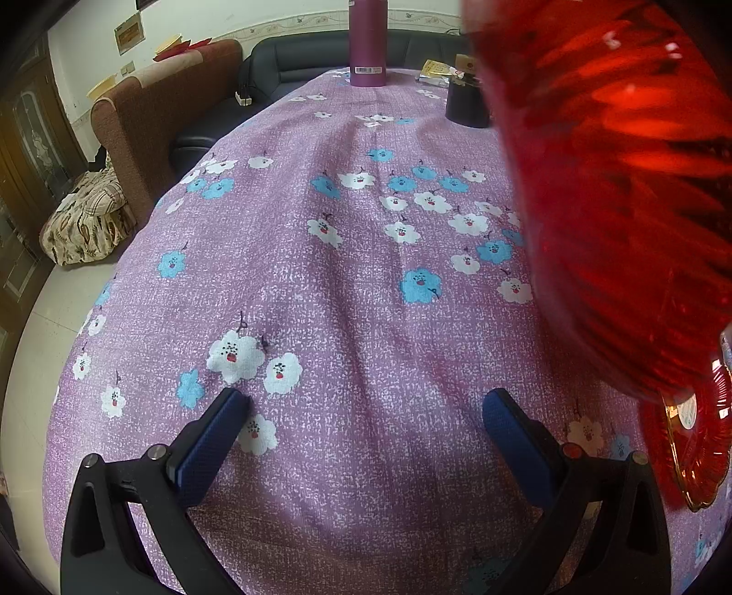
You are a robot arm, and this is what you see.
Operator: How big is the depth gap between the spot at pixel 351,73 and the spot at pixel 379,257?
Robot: 21.0 cm
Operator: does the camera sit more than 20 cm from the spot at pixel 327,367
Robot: No
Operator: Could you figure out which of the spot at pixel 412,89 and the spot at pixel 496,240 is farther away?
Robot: The spot at pixel 412,89
